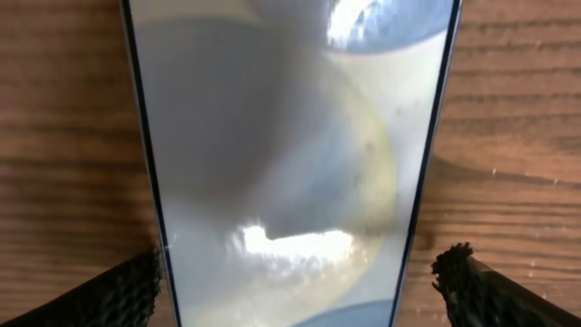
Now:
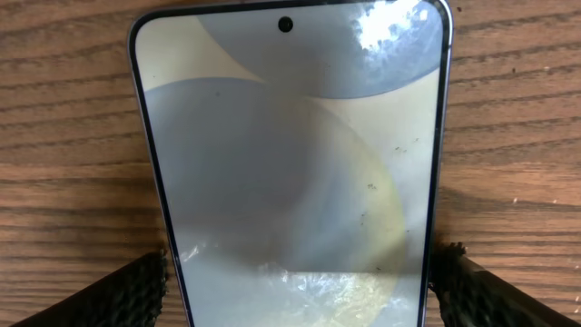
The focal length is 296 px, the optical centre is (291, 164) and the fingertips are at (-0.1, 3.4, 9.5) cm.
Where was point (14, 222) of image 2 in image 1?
out of view
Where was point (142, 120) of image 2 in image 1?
[128, 62]
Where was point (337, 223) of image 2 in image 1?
[331, 182]
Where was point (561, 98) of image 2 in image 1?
[546, 75]
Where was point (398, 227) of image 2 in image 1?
[390, 190]
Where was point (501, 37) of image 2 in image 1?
[503, 7]
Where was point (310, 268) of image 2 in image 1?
[298, 228]
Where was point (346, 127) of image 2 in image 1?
[349, 84]
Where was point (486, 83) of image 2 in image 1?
[483, 53]
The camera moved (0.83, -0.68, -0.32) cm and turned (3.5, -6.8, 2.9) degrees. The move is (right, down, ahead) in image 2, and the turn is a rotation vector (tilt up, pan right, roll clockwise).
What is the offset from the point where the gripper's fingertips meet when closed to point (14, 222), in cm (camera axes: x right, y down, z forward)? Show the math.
Match in image 1: out of view, so can't triangulate
Depth ≈ 9.1 cm
Right of the camera = (x − centre x) × depth / focal length = (14 − 291) × 9.1 / 296 = -8.5 cm
Down from the camera = (y − centre y) × depth / focal length = (222 − 164) × 9.1 / 296 = 1.8 cm
Offset = (right, down, depth) − fingertips = (-8.5, 1.8, 9.1) − (-0.1, 3.4, 9.5) = (-8.4, -1.6, -0.4) cm
Between the fingers? no
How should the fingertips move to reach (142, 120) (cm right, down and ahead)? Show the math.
Match in image 1: (128, 62)
Lens distortion: small
Without the rotation = (128, 62) rotated by (-3.5, 6.8, -2.9) degrees = (169, 94)
Disparity in x = 169 − 142 = 27 px
Pixels from centre = 169 − 291 = -122 px
Depth = (focal length × move right − pixels from centre × move ahead) / disparity = (296 × 0.83 − (-122) × (-0.32)) / 27 = (245.68 − 39.04) / 27 = 206.64 / 27 = 7.7 cm
Right of the camera = (x − centre x) × depth / focal length = (142 − 291) × 7.7 / 296 = -3.9 cm
Down from the camera = (y − centre y) × depth / focal length = (120 − 164) × 7.7 / 296 = -1.1 cm
Offset = (right, down, depth) − fingertips = (-3.9, -1.1, 7.7) − (-0.1, 3.4, 9.5) = (-3.8, -4.5, -1.8) cm
Between the fingers? no
